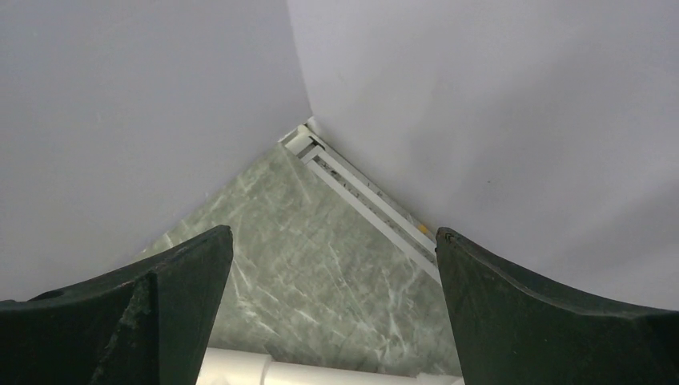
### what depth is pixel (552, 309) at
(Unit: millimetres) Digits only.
66

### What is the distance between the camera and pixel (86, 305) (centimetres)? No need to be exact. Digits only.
7

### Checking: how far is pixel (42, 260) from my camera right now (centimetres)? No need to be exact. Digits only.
29

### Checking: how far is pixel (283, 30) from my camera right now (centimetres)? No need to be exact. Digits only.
32

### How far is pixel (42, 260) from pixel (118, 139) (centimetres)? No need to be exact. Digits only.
13

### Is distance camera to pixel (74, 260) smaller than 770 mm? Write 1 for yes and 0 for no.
1

